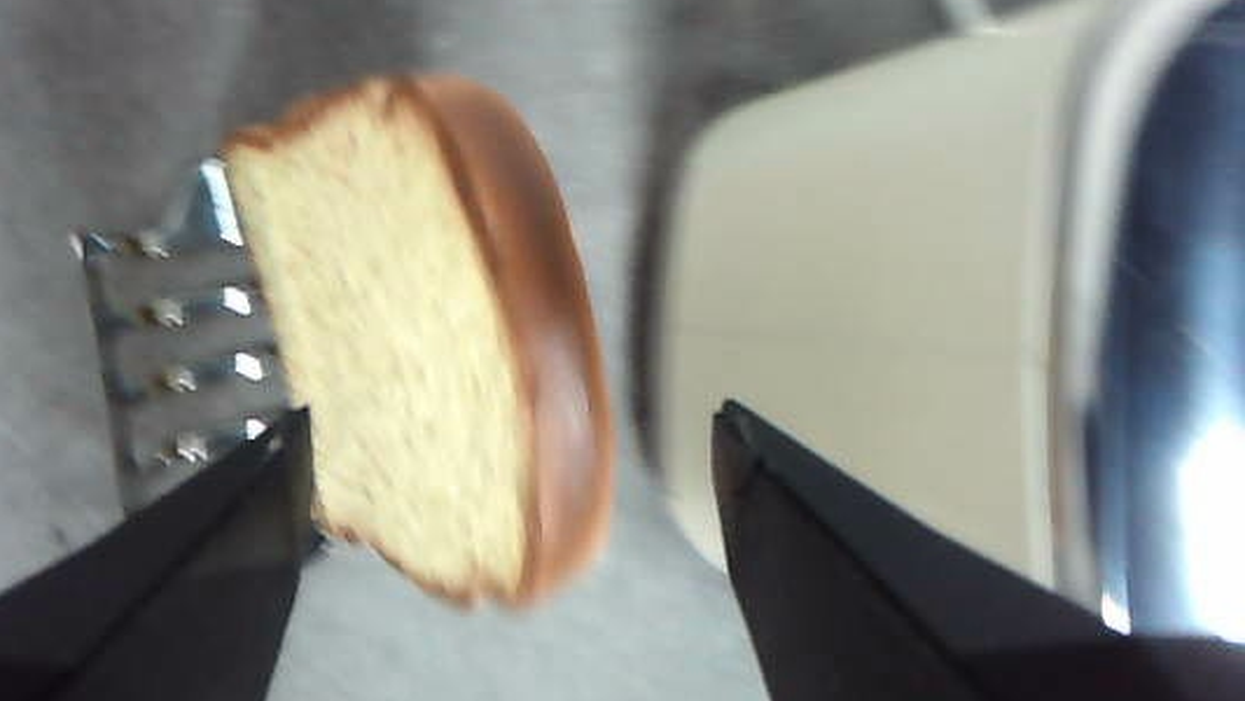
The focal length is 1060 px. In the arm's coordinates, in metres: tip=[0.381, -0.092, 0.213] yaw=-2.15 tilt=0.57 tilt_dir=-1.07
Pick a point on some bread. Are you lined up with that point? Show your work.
Bread: pixel (428, 344)
Spot straight below the gripper: (388, 436)
Error right in the image ≈ 0.004 m
Error up in the image ≈ 0.017 m
Image right, in the arm's axes = (cos(yaw), sin(yaw)) = (cos(-2.15), sin(-2.15)) = (-0.547, -0.837)
Image up, in the arm's axes = (-sin(yaw), cos(yaw)) = (0.837, -0.547)
Move = error right * image right + error up * image up = 0.004 * (-0.547, -0.837) + 0.017 * (0.837, -0.547) = (0.012, -0.013) m
Goal = tip + move = (0.381, -0.092) + (0.012, -0.013) = (0.393, -0.105) m
Distance to move = sqrt(0.012^2 + (-0.013)^2) = 0.018 m
Lined up (within 0.02 m)? 0.018 < 0.02, so yes
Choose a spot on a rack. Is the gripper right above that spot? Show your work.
Rack: pixel (174, 354)
Spot straight below the gripper: (388, 436)
Error right in the image ≈ -0.043 m
Error up in the image ≈ 0.018 m
Image right, in the arm's axes = (cos(yaw), sin(yaw)) = (cos(-2.15), sin(-2.15)) = (-0.547, -0.837)
Image up, in the arm's axes = (-sin(yaw), cos(yaw)) = (0.837, -0.547)
Move = error right * image right + error up * image up = -0.043 * (-0.547, -0.837) + 0.018 * (0.837, -0.547) = (0.039, 0.026) m
Goal = tip + move = (0.381, -0.092) + (0.039, 0.026) = (0.420, -0.066) m
Distance to move = sqrt(0.039^2 + 0.026^2) = 0.047 m
Lined up (within 0.02 m)? 0.047 >= 0.02, so no
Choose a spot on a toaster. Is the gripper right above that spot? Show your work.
Toaster: pixel (921, 344)
Spot straight below the gripper: (388, 436)
Error right in the image ≈ 0.098 m
Error up in the image ≈ 0.017 m
Image right, in the arm's axes = (cos(yaw), sin(yaw)) = (cos(-2.15), sin(-2.15)) = (-0.547, -0.837)
Image up, in the arm's axes = (-sin(yaw), cos(yaw)) = (0.837, -0.547)
Move = error right * image right + error up * image up = 0.098 * (-0.547, -0.837) + 0.017 * (0.837, -0.547) = (-0.039, -0.091) m
Goal = tip + move = (0.381, -0.092) + (-0.039, -0.091) = (0.342, -0.183) m
Distance to move = sqrt((-0.039)^2 + (-0.091)^2) = 0.099 m
Lined up (within 0.02 m)? 0.099 >= 0.02, so no
